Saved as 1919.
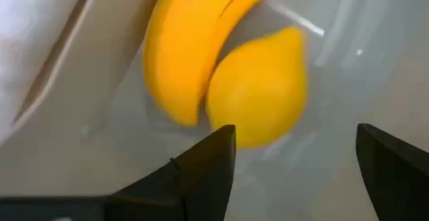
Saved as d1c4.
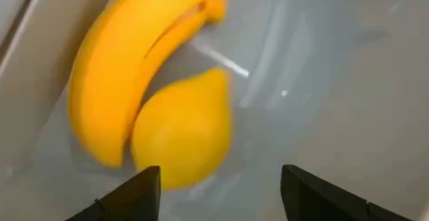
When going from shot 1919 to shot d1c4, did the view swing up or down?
up

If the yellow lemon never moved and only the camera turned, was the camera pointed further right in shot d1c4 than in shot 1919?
yes

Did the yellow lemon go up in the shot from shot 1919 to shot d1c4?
no

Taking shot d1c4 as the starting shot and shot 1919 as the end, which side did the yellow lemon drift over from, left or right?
left

